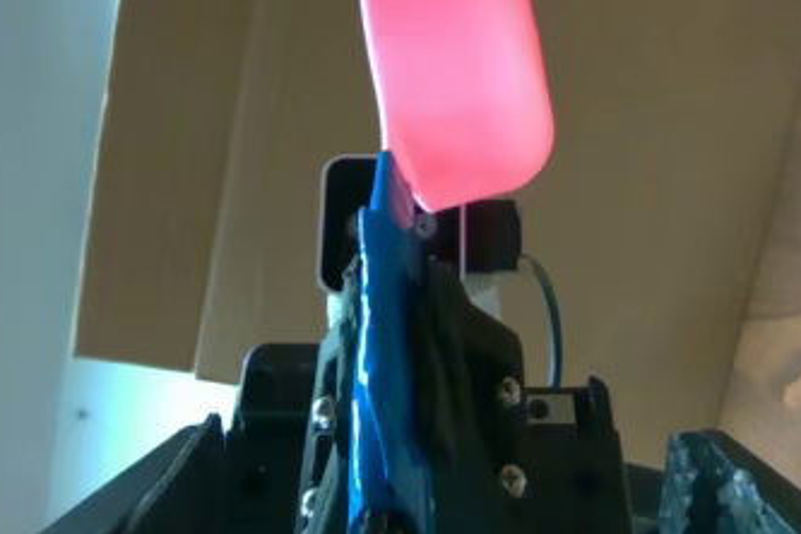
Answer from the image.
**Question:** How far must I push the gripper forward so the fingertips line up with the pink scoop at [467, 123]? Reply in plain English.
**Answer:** I'd say 81mm.

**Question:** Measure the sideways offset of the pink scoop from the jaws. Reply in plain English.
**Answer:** Estimate: 2mm right.

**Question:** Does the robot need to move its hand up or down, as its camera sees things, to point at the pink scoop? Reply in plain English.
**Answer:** Up, in its own frame.

